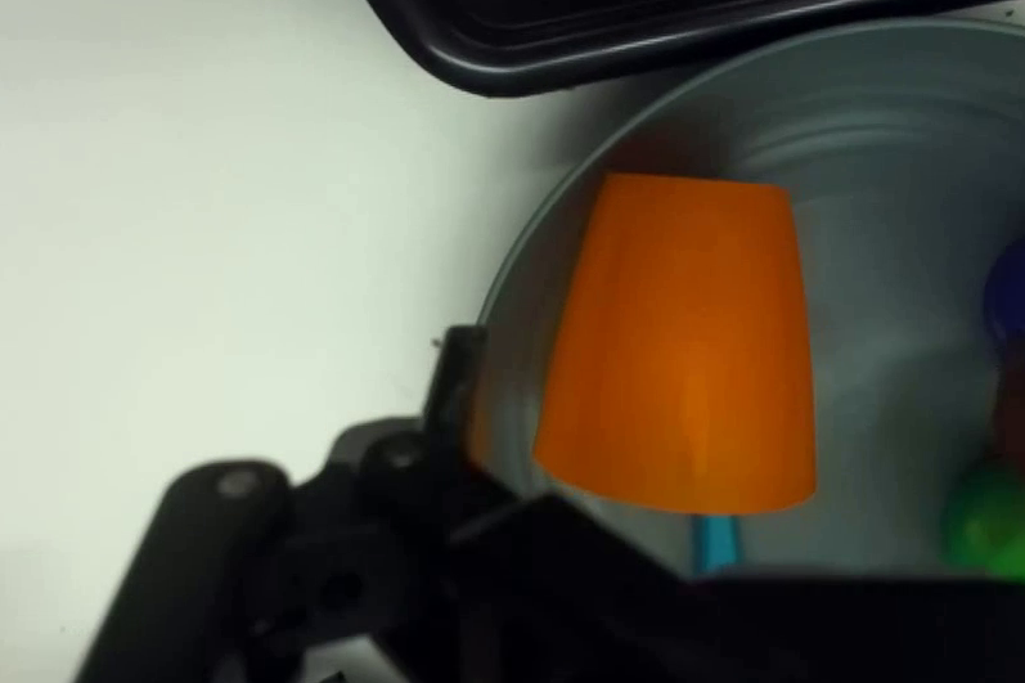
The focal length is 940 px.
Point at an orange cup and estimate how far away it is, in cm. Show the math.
Location: (688, 338)
Endpoints: (671, 512), (700, 179)
Size in the image = √((700 - 671)² + (512 - 179)²) = 334 px
True size ≈ 8.2 cm
Distance = focal length × true size / size in the image = 940 × 8.2 / 334 = 23.1 cm
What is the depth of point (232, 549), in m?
0.10
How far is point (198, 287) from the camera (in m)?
0.30
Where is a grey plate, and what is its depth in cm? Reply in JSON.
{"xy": [913, 157], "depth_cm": 27.9}
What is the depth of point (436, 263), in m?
0.29
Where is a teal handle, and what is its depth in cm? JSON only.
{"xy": [716, 543], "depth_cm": 31.7}
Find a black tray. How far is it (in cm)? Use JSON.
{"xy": [605, 50], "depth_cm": 24.9}
